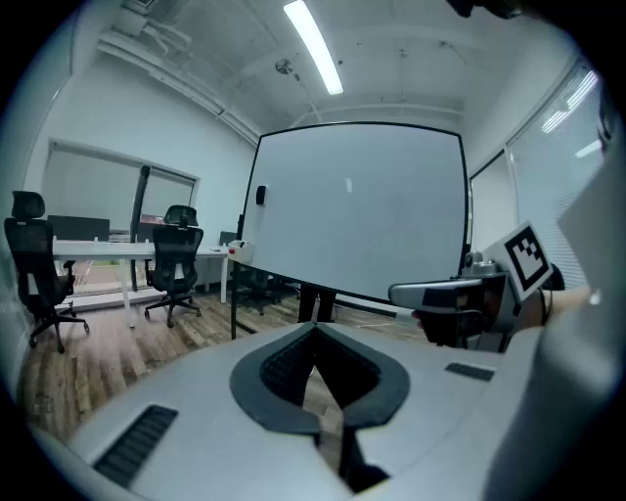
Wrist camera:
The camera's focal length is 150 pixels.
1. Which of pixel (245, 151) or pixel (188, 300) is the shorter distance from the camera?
Pixel (188, 300).
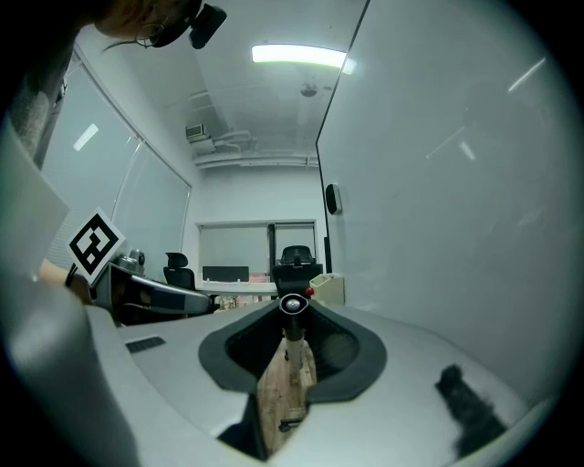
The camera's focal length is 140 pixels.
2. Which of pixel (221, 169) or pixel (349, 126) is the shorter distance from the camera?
Pixel (349, 126).
